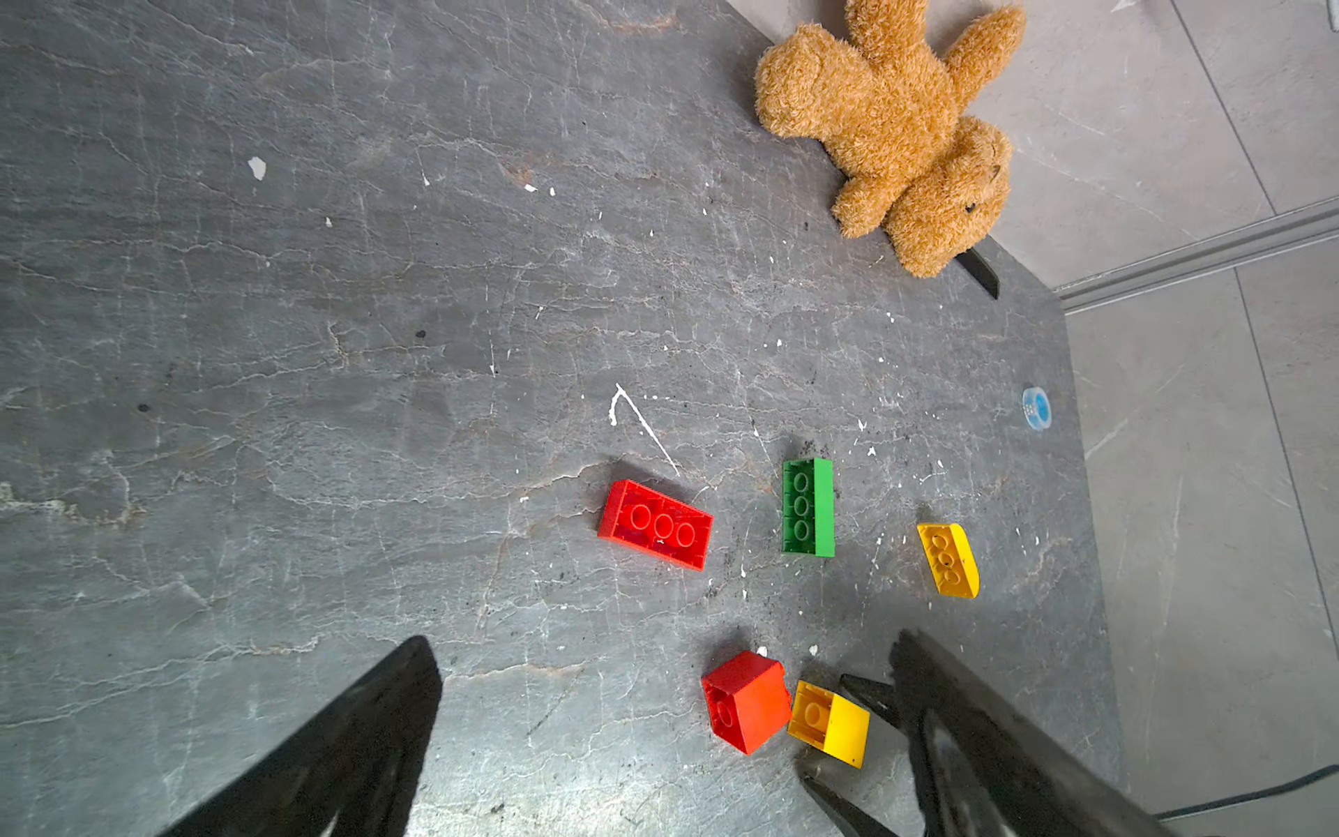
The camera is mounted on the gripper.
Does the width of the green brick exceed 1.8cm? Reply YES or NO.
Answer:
YES
